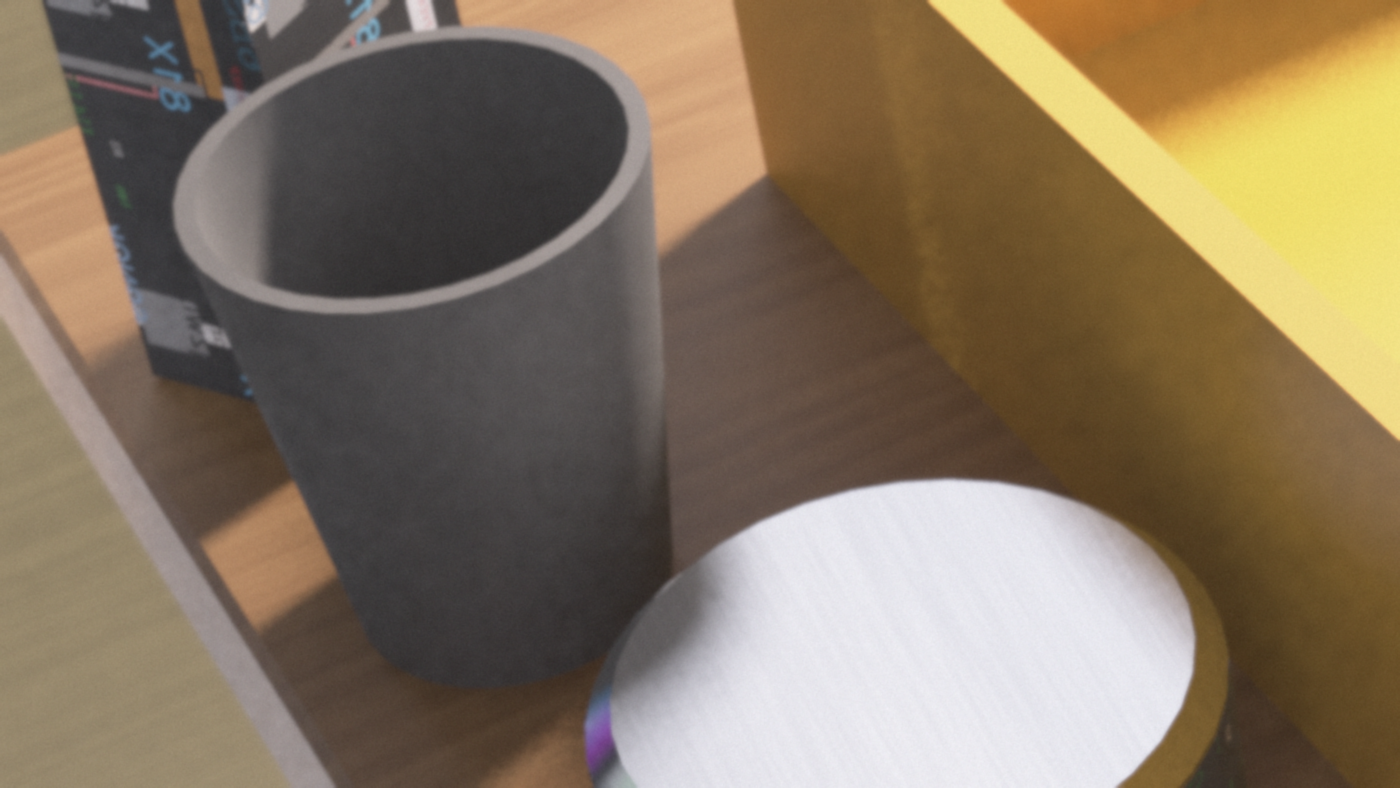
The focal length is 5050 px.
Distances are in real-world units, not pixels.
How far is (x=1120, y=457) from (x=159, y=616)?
56.1 cm

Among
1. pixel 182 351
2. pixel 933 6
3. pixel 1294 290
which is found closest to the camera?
pixel 1294 290

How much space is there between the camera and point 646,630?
2.211 feet

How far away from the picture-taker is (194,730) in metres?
1.259

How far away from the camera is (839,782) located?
64.4cm

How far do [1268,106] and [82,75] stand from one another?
18.7cm

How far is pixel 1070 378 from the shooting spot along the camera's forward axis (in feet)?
2.355

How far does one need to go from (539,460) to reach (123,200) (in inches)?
4.32

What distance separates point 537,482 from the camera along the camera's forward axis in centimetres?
69.8

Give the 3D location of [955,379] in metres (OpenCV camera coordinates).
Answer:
(0.039, -0.002, 0.763)

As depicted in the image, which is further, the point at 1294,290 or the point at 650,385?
the point at 650,385

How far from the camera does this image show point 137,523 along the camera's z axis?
2.647 ft

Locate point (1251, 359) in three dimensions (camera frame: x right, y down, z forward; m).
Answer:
(0.071, -0.004, 0.650)

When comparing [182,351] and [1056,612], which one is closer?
[1056,612]

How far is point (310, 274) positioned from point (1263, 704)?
150mm

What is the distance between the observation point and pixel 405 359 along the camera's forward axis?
677mm

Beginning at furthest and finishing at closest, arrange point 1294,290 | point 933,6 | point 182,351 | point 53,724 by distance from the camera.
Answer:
point 53,724 → point 182,351 → point 933,6 → point 1294,290

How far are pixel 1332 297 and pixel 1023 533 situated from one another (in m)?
0.102

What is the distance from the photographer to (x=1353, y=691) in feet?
2.179

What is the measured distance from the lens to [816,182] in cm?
79.1

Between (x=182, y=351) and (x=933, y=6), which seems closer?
(x=933, y=6)

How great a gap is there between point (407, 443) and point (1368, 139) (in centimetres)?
18.1

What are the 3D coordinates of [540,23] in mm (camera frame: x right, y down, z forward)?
(-27, -63, 861)
